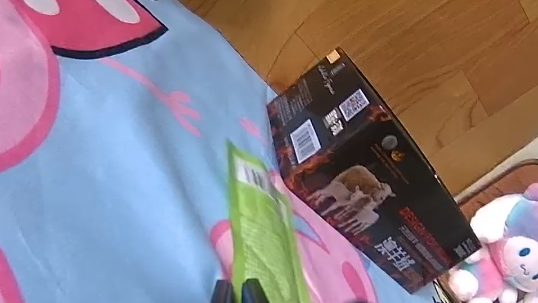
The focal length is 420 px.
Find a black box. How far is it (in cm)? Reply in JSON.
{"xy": [346, 156], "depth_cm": 26.5}
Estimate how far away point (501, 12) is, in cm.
40.1
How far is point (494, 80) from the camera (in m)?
0.458
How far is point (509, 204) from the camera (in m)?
0.494
